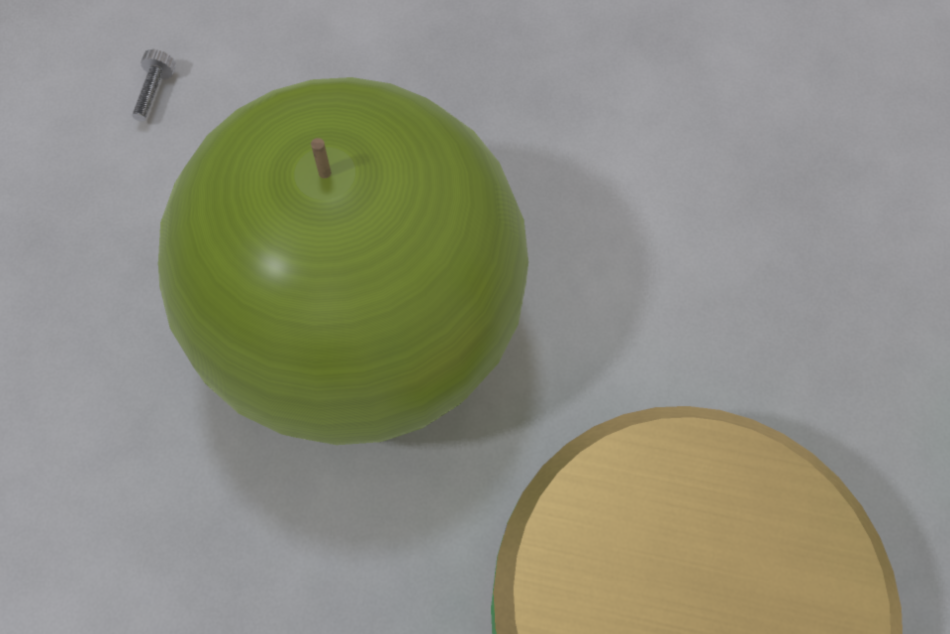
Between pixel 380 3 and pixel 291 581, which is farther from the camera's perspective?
pixel 380 3

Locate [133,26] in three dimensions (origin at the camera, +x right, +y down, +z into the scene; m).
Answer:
(-0.106, -0.090, 0.307)

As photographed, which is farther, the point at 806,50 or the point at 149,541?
the point at 806,50

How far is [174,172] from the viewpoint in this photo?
0.28 m

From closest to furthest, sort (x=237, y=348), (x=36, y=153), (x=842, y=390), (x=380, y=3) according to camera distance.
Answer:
(x=237, y=348), (x=842, y=390), (x=36, y=153), (x=380, y=3)

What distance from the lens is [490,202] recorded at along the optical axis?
0.682ft

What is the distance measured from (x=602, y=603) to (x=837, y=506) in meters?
0.06

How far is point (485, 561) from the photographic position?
24.1 cm

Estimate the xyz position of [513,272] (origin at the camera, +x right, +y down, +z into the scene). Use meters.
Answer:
(0.008, -0.009, 0.213)

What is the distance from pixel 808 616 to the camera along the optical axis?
0.20 meters

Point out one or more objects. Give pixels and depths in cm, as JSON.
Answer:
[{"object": "bolt", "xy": [155, 71], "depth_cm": 29.2}]

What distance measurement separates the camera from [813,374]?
0.856 feet

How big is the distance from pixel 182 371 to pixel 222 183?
0.257 ft

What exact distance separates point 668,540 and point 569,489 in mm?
23

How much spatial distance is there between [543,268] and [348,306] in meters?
0.09

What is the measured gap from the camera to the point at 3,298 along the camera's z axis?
269 mm

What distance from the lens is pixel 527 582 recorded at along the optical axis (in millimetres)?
205

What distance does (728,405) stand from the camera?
0.26 m
